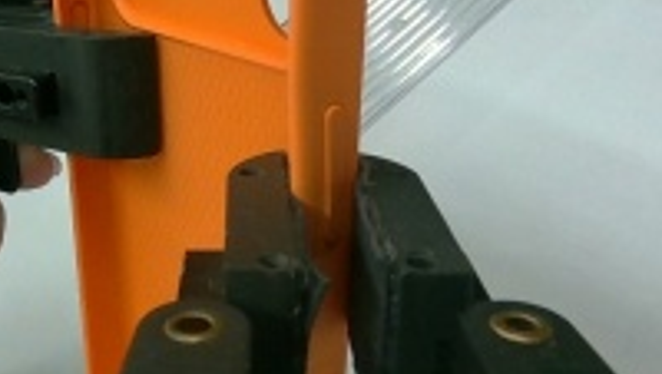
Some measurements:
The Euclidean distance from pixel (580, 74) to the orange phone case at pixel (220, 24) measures 24 centimeters.
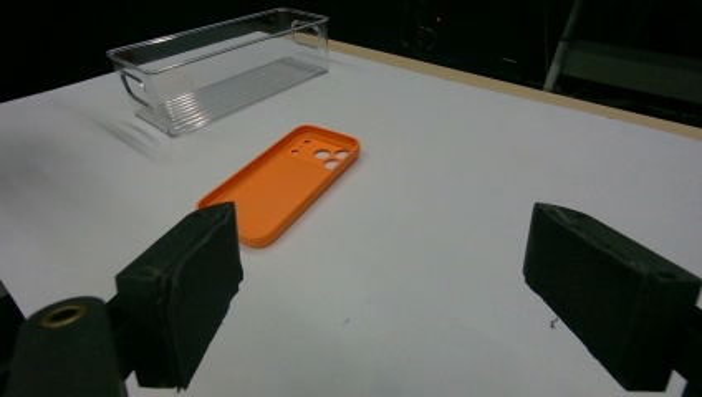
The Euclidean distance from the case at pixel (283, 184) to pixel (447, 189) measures 14 centimeters.
